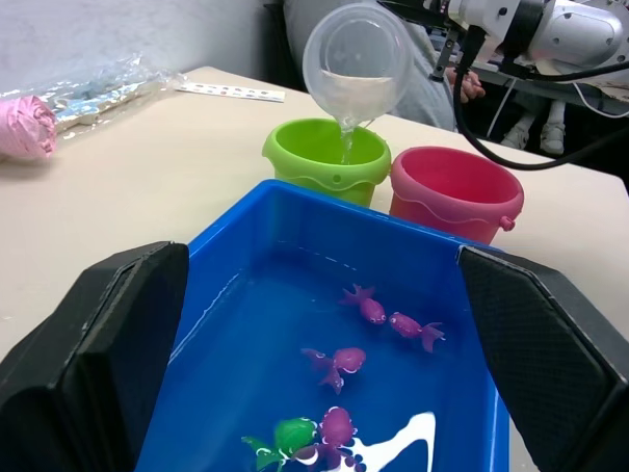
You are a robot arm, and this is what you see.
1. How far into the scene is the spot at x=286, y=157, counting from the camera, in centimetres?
Close to 33.8 centimetres.
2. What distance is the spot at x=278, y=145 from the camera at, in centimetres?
35.0 centimetres or so.
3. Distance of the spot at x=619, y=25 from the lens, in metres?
It's about 0.275 metres away.
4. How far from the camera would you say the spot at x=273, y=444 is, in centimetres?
Approximately 21.2 centimetres.
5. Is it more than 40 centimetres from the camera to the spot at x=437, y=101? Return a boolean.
True
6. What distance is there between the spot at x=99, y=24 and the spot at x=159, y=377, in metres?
Approximately 0.691 metres.
